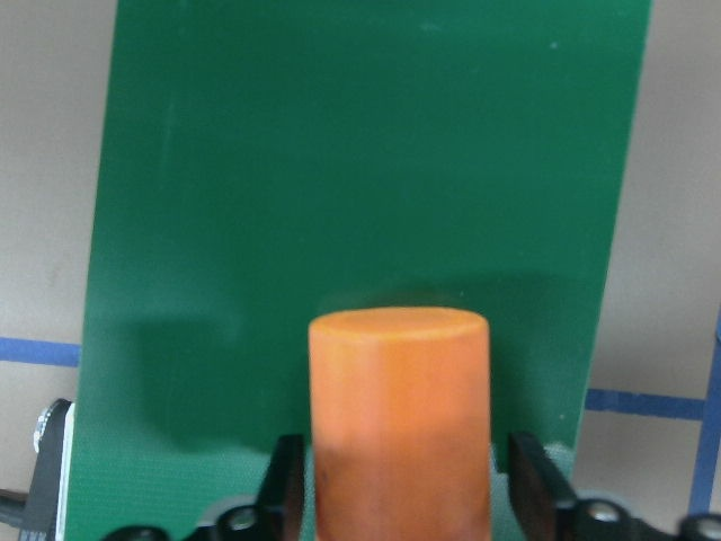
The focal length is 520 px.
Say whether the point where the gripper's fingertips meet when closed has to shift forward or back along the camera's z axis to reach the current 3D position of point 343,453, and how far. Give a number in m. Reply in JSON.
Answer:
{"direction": "back", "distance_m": 0.037}

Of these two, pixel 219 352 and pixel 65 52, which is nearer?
pixel 219 352

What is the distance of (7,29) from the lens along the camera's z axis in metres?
0.21

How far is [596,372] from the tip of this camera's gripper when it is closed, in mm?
115

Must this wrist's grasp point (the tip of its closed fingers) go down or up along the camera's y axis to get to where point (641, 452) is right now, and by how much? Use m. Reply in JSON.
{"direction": "down", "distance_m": 0.023}

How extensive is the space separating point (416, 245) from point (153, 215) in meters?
0.08

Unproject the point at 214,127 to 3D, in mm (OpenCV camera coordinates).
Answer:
(-43, -42, 151)

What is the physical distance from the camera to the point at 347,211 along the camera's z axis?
0.15 metres

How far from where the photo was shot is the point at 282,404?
15.6cm

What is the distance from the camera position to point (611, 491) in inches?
9.27

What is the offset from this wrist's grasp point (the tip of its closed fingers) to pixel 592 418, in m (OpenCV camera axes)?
(0.089, 0.008, 0.072)

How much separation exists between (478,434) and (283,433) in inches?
2.37

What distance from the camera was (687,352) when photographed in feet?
0.76

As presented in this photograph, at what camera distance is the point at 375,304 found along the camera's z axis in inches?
6.07

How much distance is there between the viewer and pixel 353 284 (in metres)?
0.15

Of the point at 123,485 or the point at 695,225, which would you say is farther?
the point at 695,225

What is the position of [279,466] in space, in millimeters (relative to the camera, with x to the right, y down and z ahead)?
(-22, 51, 136)

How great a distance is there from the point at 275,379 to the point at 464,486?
0.06 metres

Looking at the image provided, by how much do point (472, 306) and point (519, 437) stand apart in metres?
0.04

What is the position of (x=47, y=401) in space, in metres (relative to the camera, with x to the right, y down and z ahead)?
(-0.137, 0.056, 0.226)

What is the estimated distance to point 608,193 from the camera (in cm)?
15.2

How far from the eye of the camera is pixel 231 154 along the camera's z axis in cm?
15.1

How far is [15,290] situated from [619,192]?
0.771ft

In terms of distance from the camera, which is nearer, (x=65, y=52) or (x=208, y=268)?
(x=208, y=268)
